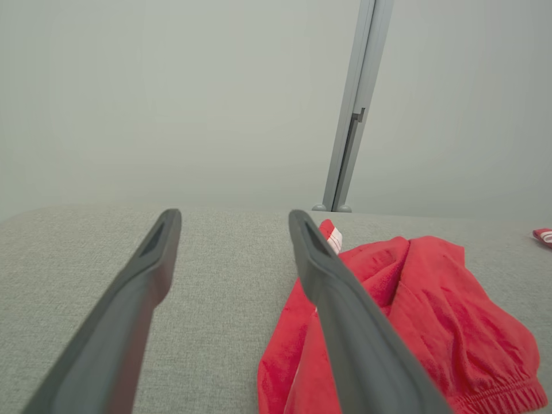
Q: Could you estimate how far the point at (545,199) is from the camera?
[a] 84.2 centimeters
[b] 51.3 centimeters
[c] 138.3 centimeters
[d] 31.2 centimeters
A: [a] 84.2 centimeters
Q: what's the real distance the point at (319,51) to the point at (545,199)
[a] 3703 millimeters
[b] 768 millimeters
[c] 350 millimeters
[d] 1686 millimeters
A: [b] 768 millimeters
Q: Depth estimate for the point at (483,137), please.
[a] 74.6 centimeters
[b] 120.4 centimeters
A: [a] 74.6 centimeters
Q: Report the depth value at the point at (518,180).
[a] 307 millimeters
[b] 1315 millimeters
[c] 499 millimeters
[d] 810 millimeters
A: [d] 810 millimeters
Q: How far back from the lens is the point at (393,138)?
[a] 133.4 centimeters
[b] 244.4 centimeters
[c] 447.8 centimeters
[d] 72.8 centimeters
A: [d] 72.8 centimeters
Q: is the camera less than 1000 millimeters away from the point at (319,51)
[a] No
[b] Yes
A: [b] Yes
